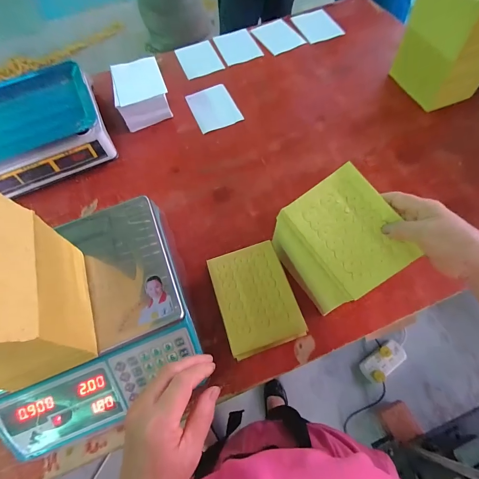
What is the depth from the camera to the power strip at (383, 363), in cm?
122.1
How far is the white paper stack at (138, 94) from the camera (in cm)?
68.2
